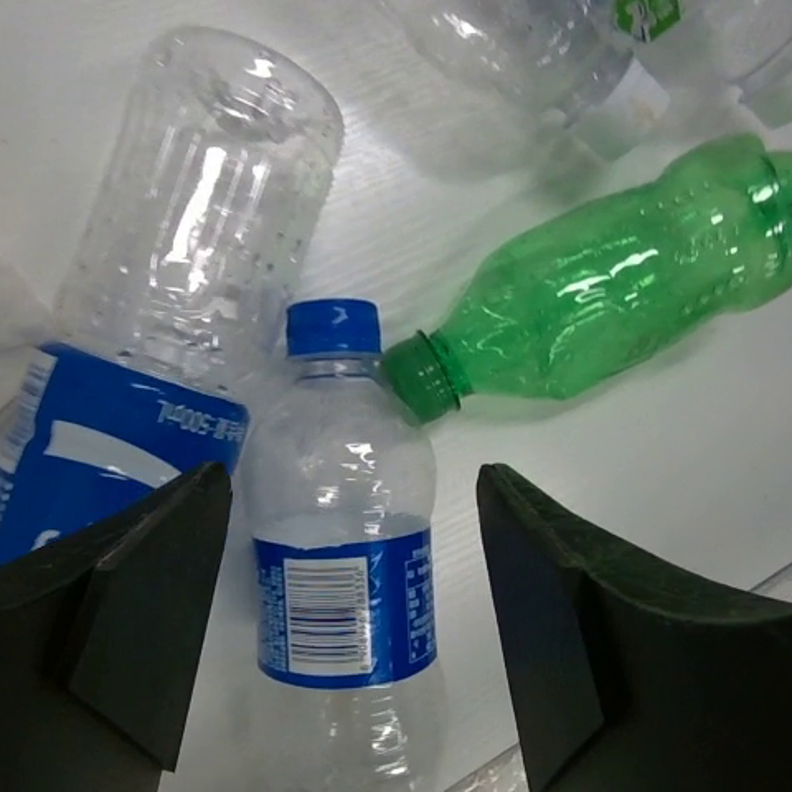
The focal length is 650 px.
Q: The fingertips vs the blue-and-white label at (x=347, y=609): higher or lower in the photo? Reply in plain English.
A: The fingertips are higher in the photo.
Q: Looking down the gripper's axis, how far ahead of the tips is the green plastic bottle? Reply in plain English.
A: The green plastic bottle is 3.4 in ahead.
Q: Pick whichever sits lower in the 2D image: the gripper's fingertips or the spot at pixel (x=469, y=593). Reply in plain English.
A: The spot at pixel (x=469, y=593) is lower in the 2D image.
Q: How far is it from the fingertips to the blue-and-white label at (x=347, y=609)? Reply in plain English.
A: 2.0 in.
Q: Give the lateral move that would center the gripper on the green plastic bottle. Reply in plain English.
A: 3.1 in to the right to line up with the green plastic bottle.
